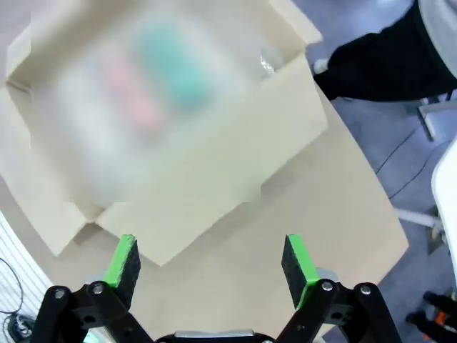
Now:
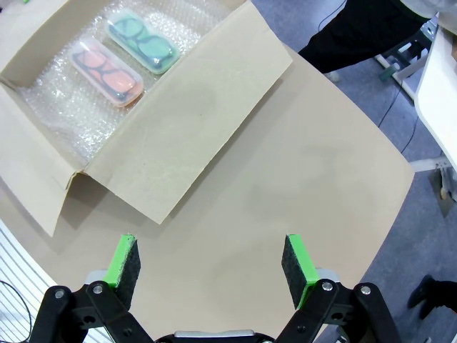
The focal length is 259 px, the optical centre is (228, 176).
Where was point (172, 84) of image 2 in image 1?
[198, 150]
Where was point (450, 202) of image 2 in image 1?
[438, 242]
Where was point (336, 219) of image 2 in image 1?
hidden
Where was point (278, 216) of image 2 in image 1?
[271, 272]
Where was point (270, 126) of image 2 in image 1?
[287, 188]
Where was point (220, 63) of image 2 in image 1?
[253, 130]
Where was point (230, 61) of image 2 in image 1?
[264, 127]
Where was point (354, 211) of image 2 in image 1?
[341, 276]
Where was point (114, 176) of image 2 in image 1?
[126, 231]
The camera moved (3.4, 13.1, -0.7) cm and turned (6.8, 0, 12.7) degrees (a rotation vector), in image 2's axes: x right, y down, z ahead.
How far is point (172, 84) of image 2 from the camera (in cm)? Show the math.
In image 1: (198, 150)
Lens distortion: too large to triangulate
Depth ≈ 31.2 cm
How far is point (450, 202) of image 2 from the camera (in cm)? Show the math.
In image 1: (438, 242)
Lens distortion: too large to triangulate
Depth ≈ 153.9 cm
